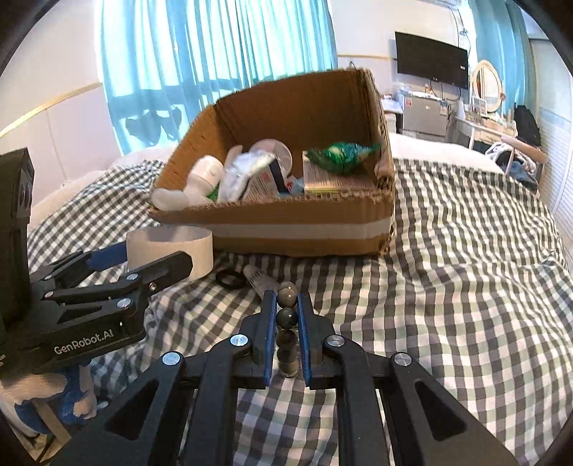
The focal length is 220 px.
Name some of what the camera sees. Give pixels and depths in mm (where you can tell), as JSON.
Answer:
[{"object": "bead string", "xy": [288, 322]}, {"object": "cardboard box", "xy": [297, 232], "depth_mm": 200}]

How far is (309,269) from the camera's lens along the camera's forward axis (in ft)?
0.775

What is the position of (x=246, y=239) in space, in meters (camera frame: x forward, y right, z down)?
(0.230, -0.043, -0.001)

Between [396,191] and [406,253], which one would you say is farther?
[396,191]

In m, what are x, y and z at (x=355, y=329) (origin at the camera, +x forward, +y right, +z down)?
(0.163, 0.055, 0.072)

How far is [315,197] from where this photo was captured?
0.508 ft

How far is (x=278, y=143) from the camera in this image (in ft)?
0.859

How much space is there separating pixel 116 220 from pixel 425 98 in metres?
1.871

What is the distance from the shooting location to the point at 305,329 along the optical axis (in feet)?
0.270

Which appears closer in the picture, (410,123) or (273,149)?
(273,149)

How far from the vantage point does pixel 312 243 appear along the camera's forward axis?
0.706 feet

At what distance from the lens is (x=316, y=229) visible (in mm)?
190

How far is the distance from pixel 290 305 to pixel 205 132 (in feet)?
1.003

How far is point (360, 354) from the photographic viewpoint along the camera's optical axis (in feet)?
0.214

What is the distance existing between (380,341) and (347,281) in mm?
74

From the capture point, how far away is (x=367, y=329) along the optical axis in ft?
0.517

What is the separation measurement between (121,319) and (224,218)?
0.460 feet

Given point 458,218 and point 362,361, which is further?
point 458,218
